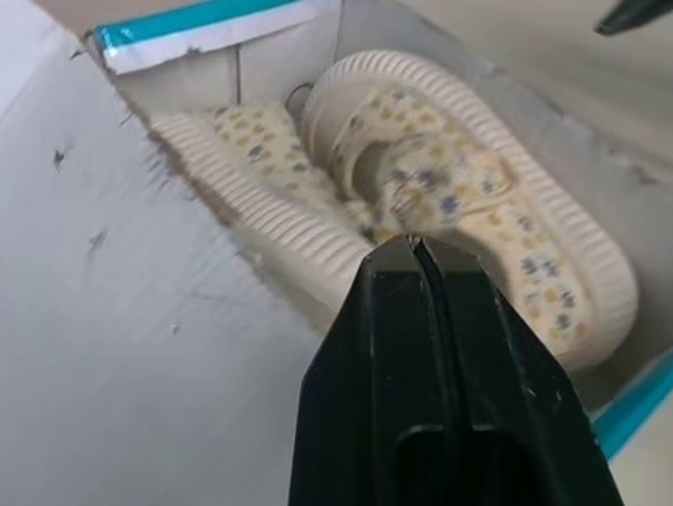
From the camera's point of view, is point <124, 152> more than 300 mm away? No
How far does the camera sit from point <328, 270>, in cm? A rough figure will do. 17 cm, roughly.
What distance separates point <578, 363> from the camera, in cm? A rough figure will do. It's 21 cm away.
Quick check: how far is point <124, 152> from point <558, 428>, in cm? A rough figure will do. 17 cm
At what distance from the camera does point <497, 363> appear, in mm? That's 65 mm.
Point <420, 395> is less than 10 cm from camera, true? Yes
